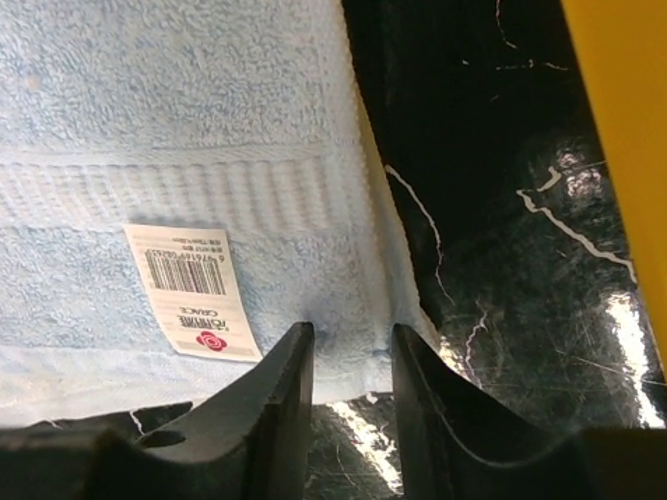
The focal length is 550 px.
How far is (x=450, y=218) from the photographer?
13.4 cm

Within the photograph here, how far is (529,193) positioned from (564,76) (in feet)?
0.089

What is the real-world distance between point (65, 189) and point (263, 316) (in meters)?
0.063

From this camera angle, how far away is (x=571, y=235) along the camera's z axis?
0.129m

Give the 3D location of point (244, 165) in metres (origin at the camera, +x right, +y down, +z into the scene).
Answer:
(-0.021, -0.020, 0.131)

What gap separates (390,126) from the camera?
125mm

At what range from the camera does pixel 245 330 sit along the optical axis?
6.32 inches

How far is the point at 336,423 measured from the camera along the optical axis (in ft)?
0.620

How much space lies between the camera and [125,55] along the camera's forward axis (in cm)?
12.3

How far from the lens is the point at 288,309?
0.508ft

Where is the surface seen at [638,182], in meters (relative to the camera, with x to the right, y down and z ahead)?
(0.033, -0.007, 0.058)

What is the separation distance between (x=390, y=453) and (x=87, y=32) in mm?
157

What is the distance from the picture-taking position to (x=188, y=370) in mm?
179

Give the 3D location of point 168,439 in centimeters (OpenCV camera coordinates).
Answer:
(-2.3, 2.6, 7.5)

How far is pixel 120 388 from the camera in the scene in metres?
0.196

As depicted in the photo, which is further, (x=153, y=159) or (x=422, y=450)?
(x=153, y=159)

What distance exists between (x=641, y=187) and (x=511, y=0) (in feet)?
0.206

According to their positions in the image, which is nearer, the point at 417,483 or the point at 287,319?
the point at 417,483

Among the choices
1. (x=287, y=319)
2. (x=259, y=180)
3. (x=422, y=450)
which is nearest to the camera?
(x=422, y=450)

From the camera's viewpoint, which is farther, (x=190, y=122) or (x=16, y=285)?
(x=16, y=285)

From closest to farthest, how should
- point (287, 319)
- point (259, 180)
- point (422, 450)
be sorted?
point (422, 450), point (259, 180), point (287, 319)

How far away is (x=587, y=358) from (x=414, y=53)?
0.095m

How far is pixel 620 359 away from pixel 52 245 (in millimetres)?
165
